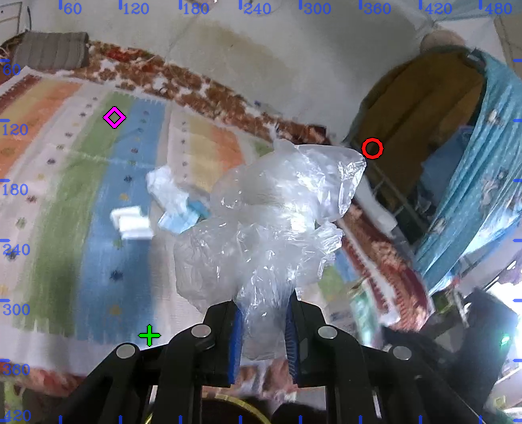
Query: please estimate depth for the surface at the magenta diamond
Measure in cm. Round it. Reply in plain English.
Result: The camera sees the surface at the magenta diamond at a depth of 59cm.
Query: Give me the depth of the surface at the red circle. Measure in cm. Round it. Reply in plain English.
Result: The z-distance from the camera to the surface at the red circle is 134cm.
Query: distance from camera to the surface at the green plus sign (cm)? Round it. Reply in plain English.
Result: The estimated depth of the surface at the green plus sign from the camera is 28cm.
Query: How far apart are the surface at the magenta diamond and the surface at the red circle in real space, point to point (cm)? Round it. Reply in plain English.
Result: Measured in 3D, the distance from the surface at the magenta diamond to the surface at the red circle is 133cm.
